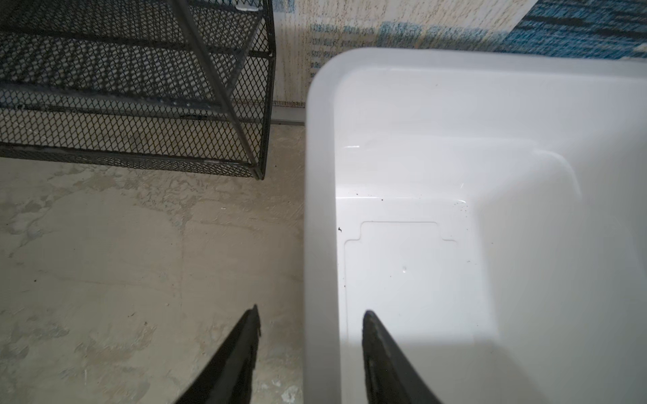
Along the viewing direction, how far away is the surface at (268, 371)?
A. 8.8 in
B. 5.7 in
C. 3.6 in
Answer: A.
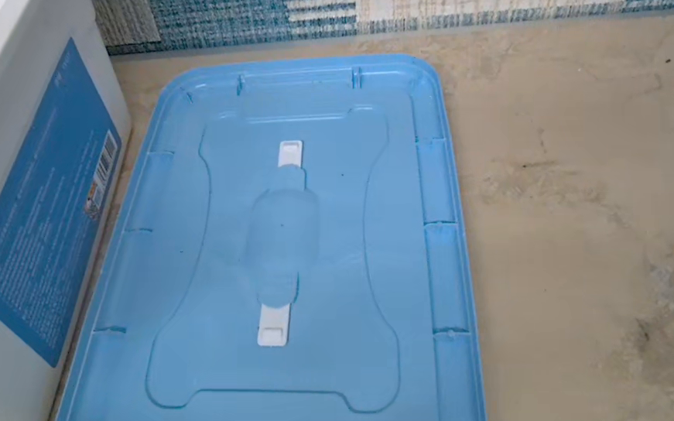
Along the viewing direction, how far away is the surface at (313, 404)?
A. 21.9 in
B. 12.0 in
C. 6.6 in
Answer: B.
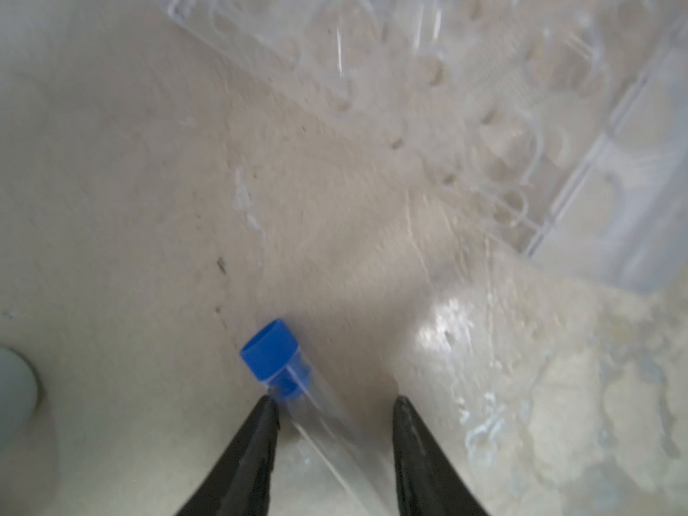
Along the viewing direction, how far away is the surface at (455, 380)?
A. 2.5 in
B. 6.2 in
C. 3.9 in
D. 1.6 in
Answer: C.
